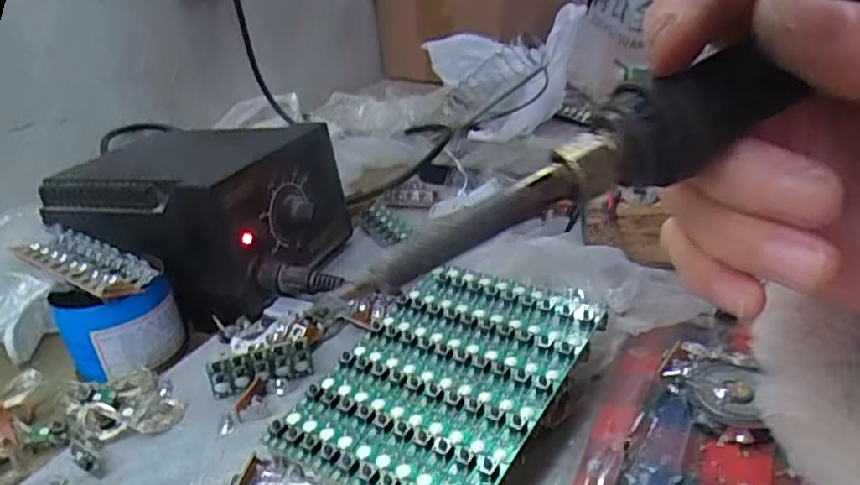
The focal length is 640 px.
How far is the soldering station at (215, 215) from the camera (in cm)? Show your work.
Endpoints: (41, 217), (350, 217)
Actual span ≈ 19.1 cm
Apparent span = 350 − 41 = 309 px
Depth = focal length × actual span ÷ apparent span = 640 × 19.1 ÷ 309 = 39.6 cm
